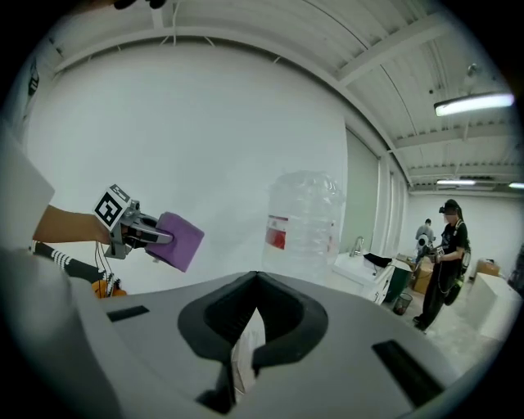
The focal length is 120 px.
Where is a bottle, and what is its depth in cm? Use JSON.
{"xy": [307, 222], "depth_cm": 34.3}
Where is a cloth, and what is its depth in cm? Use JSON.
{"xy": [178, 240], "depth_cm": 26.9}
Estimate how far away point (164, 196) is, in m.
0.587
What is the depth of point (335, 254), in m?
0.350
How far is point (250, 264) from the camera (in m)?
0.778
